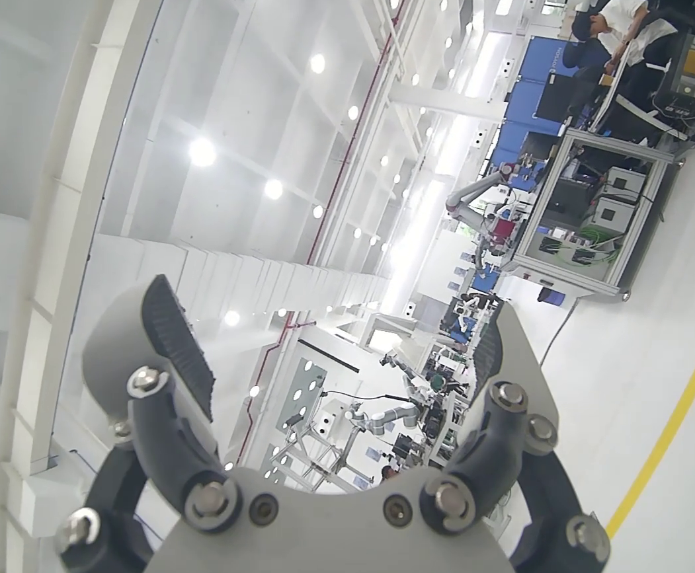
Which is at a greater distance from the camera, point (643,279) or point (677,347)?

point (643,279)

Which is at a greater distance from the camera, point (613,83) or point (616,558)?

point (613,83)

Which is at a greater distance from the camera, point (534,228) or point (569,458)?

point (534,228)

Work out how far point (601,512) is from the camera's viewpoint.

about 1.68 m

Straight-line distance, point (534,228) to point (677,347)?

about 1.46 m

